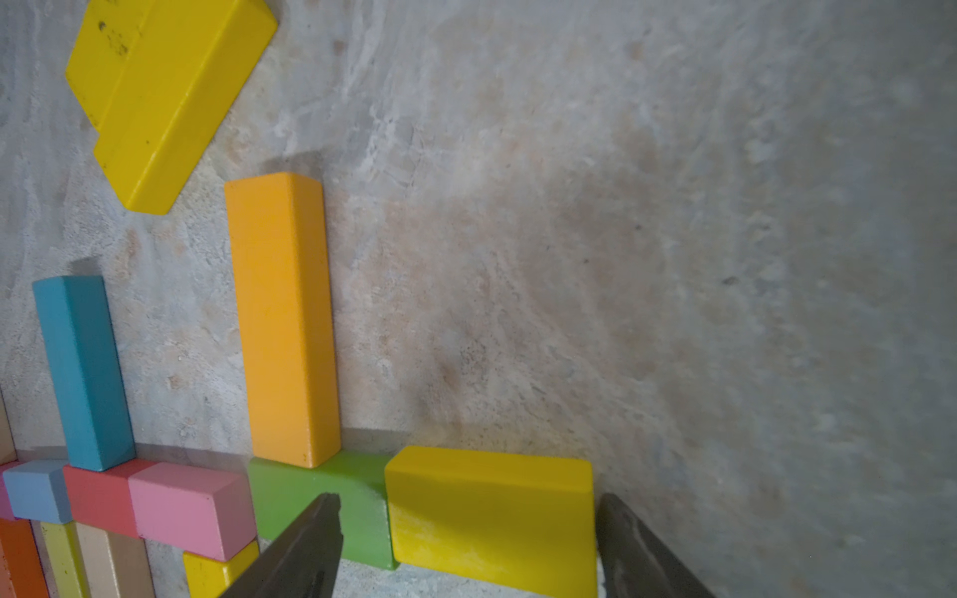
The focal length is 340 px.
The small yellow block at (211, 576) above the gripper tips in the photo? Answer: No
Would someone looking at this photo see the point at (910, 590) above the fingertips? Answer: No
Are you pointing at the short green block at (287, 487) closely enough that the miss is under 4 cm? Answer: No
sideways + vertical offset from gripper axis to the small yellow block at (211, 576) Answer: Left by 10.8 cm; down by 6.8 cm
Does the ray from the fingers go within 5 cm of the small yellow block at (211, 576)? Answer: No
